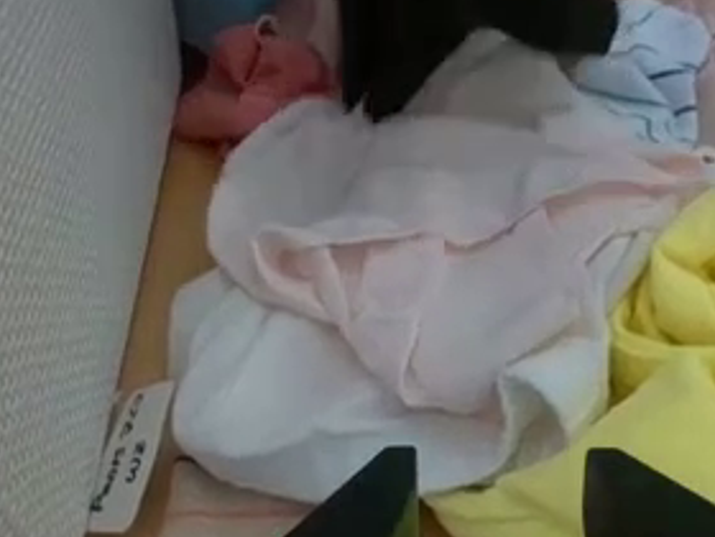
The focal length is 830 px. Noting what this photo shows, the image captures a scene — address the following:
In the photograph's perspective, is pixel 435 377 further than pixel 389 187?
No

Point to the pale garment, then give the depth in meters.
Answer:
(399,262), 0.292 meters

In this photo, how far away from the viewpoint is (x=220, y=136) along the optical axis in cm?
41.3

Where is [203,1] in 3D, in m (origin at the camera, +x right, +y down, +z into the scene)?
(-0.073, -0.128, 0.421)

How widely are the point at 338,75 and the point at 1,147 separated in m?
0.20

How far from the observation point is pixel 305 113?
37.6 cm

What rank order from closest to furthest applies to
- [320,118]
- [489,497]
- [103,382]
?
[489,497] < [103,382] < [320,118]

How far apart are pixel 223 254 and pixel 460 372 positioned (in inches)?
4.56

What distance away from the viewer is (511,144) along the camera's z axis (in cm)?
34.6

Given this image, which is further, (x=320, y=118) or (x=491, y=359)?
(x=320, y=118)

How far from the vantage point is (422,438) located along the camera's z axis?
0.25 meters

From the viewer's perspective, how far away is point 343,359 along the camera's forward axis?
269mm

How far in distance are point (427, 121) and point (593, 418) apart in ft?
0.56

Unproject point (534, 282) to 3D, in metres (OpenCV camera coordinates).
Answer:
(0.058, 0.005, 0.268)

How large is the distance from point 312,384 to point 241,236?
0.267ft

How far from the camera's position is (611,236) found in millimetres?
274

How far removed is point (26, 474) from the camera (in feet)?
0.70

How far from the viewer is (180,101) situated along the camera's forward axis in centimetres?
42.7
